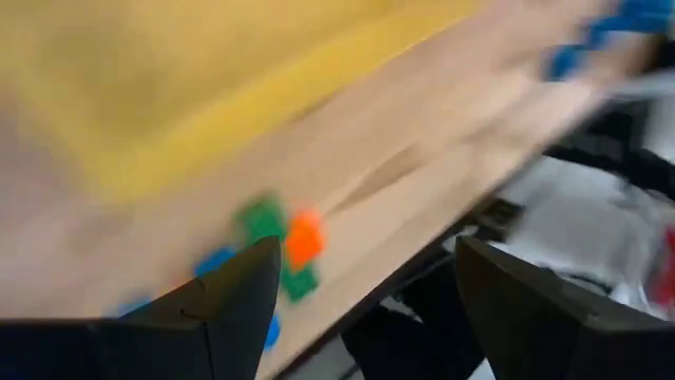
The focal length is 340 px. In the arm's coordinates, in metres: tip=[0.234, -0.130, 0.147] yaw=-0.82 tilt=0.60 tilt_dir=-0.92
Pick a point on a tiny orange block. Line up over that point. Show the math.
Tiny orange block: at (306, 241)
Where the gripper would land: (222, 144)
Offset right in the image ≈ 0.052 m
Offset up in the image ≈ -0.085 m
Image right, in the arm's axes = (cos(yaw), sin(yaw)) = (cos(-0.82), sin(-0.82)) = (0.682, -0.731)
Image up, in the arm's axes = (-sin(yaw), cos(yaw)) = (0.731, 0.682)
Move = offset right × image right + offset up × image up = 0.052 × (0.682, -0.731) + (-0.085) × (0.731, 0.682) = (-0.027, -0.096) m
New position = tip + move = (0.234, -0.130) + (-0.027, -0.096) = (0.207, -0.226) m
Distance to move = √((-0.027)² + (-0.096)²) = 0.100 m
Lined up before the move (within 0.02 m)? 0.100 ≥ 0.02, so no
